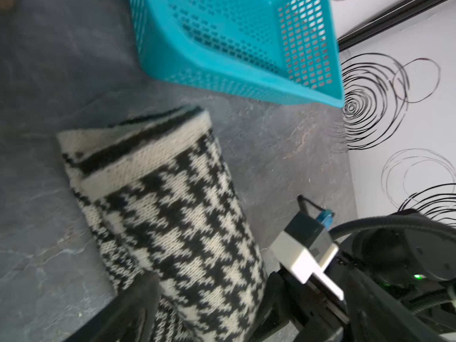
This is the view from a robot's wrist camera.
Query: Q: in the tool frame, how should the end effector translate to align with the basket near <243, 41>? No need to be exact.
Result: left 1 cm, up 11 cm
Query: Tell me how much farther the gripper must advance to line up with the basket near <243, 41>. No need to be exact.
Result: 31 cm
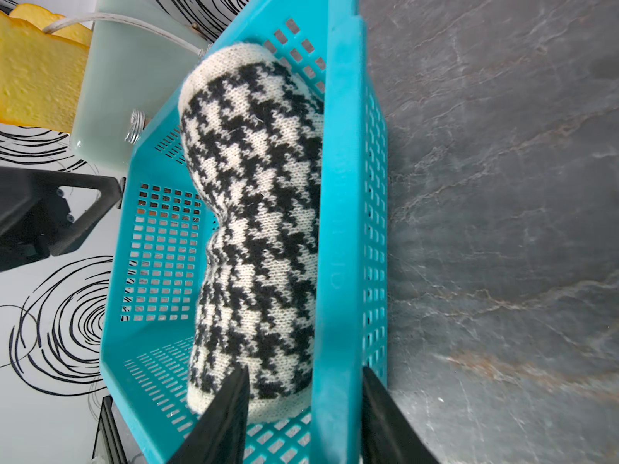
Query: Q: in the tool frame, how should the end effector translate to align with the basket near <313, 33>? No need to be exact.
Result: right 1 cm, up 12 cm
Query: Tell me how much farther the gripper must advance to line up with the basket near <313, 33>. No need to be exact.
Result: 14 cm
